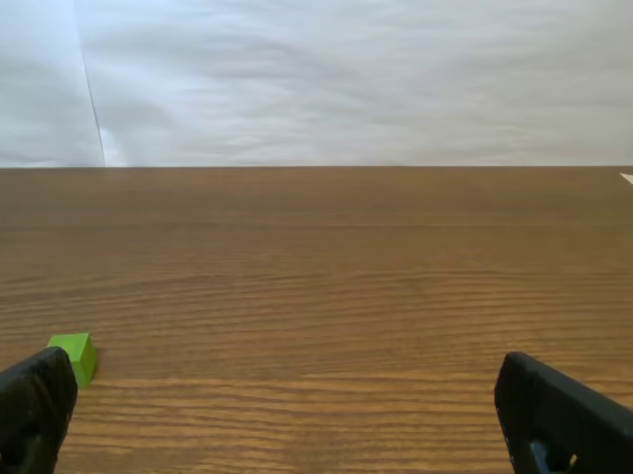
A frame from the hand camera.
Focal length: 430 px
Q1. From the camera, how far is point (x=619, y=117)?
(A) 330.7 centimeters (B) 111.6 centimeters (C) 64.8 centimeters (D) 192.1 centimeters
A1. C

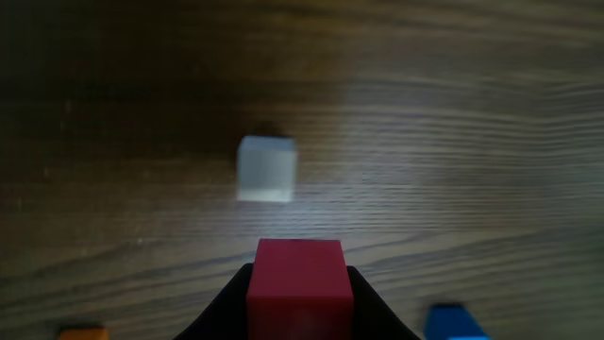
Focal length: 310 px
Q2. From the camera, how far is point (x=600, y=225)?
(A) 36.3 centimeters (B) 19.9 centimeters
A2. B

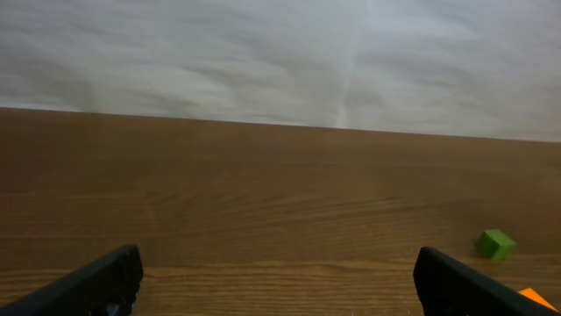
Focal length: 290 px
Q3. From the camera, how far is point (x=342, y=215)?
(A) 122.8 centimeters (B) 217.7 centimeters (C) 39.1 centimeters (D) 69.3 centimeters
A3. C

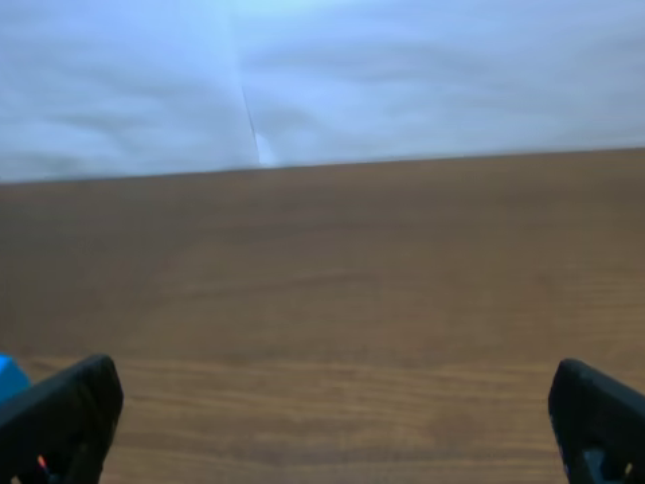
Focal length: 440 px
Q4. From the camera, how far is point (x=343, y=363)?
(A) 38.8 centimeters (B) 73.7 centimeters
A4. A

